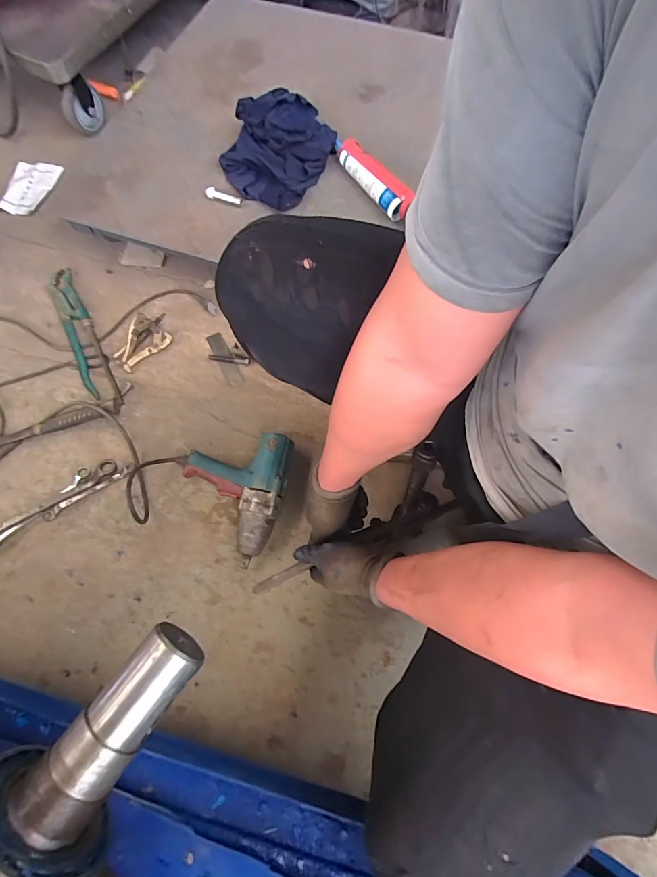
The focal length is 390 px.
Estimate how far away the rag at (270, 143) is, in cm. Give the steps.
Opposite edges: (298, 94), (257, 202)
True size ≈ 27.2 cm
Apparent size = √((298 − 257)² + (202 − 94)²) = 116 px
Distance = focal length × true size ÷ apparent size = 390 × 27.2 ÷ 116 = 91.4 cm
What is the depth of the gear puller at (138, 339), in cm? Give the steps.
Opposite edges: (112, 358), (161, 326)
True size ≈ 13.1 cm
Apparent size = √((161 − 112)² + (358 − 326)²) = 59 px
Distance = focal length × true size ÷ apparent size = 390 × 13.1 ÷ 59 = 86.6 cm
